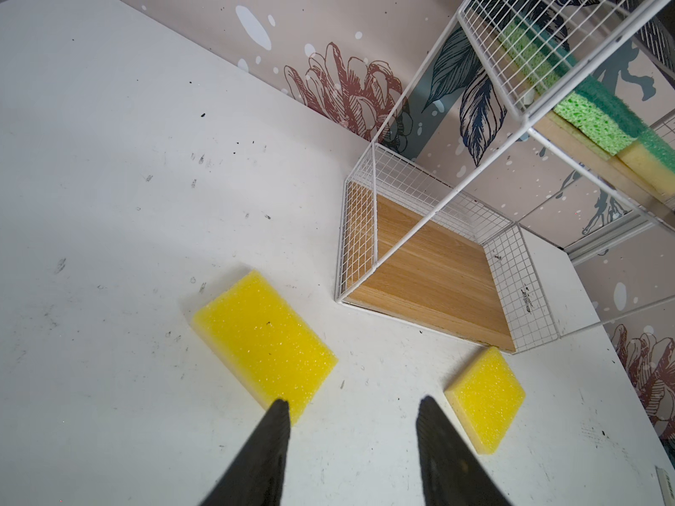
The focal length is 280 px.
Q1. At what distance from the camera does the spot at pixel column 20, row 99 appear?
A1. Around 11 in

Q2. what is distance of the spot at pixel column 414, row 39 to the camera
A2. Around 18 in

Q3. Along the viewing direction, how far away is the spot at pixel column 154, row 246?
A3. Around 11 in

